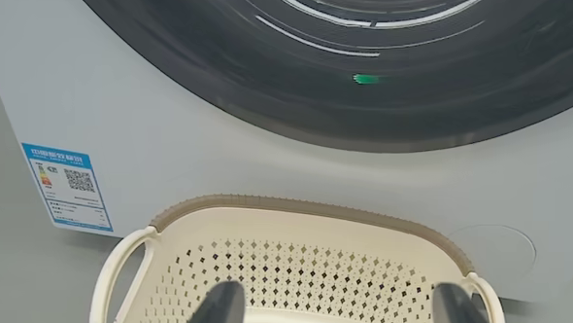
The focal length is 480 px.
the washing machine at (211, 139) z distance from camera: 0.413m
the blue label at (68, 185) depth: 0.475m
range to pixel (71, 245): 0.530m
